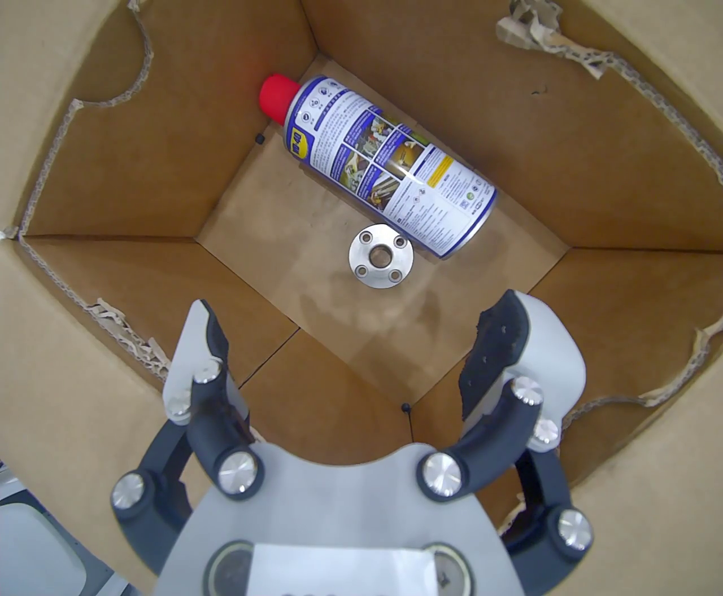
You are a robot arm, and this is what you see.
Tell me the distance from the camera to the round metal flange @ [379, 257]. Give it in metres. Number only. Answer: 0.261
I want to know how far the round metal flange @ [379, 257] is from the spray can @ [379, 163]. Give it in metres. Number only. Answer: 0.095
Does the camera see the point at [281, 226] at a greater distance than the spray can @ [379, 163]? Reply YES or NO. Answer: YES
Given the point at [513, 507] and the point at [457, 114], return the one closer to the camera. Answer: point at [513, 507]
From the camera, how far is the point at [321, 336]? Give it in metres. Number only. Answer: 0.279
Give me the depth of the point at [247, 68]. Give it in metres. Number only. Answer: 0.185
